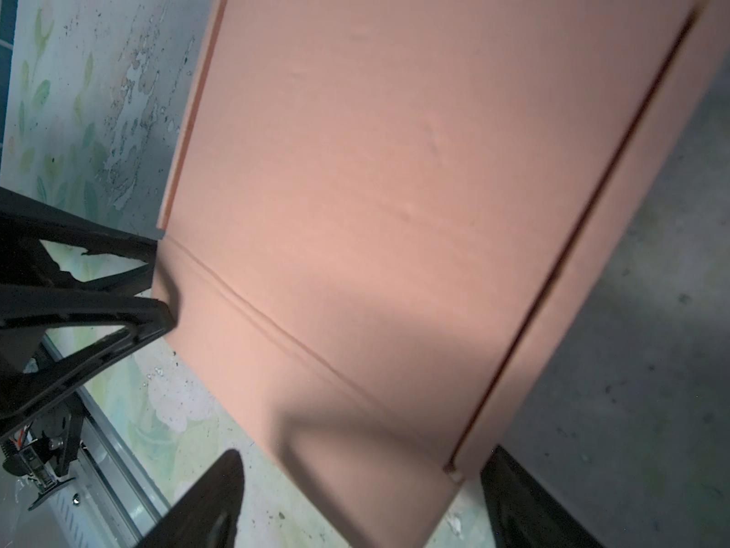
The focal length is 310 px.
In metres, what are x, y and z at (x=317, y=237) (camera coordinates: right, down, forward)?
(-0.015, -0.010, 0.094)

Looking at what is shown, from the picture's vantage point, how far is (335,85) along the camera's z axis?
0.298ft

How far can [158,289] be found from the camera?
145mm

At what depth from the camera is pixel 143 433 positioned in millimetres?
221

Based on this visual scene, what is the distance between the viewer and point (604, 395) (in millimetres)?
94

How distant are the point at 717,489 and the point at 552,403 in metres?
0.041

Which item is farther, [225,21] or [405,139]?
[225,21]

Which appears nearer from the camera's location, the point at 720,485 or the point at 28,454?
the point at 720,485

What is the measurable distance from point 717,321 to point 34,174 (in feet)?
1.772

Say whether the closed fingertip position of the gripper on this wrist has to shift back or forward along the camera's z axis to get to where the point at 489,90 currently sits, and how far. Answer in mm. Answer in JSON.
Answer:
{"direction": "back", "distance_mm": 22}

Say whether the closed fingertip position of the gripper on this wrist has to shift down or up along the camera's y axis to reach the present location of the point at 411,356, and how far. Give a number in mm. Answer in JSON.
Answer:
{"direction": "up", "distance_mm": 33}

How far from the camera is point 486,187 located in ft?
0.230

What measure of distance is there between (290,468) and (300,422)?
0.057ft

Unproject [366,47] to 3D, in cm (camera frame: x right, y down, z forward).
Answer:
(0.0, -5.7, 8.6)

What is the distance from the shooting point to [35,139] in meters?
0.339

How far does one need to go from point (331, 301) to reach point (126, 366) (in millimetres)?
234

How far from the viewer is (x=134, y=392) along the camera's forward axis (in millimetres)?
228

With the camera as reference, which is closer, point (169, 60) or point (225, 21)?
point (225, 21)

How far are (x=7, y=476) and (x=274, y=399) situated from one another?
0.516m

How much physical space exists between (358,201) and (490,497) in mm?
85

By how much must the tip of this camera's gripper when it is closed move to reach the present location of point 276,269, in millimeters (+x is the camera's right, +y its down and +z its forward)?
(-27, -55, 12)

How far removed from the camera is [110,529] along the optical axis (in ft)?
0.766

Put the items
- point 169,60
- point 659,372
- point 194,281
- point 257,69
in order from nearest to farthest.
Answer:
point 659,372 < point 257,69 < point 194,281 < point 169,60

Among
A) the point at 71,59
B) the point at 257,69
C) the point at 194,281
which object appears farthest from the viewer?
the point at 71,59

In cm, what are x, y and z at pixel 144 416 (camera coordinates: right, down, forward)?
(-16.3, 9.8, 22.0)

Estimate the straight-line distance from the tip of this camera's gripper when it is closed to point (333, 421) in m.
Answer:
0.013

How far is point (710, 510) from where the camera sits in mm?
82
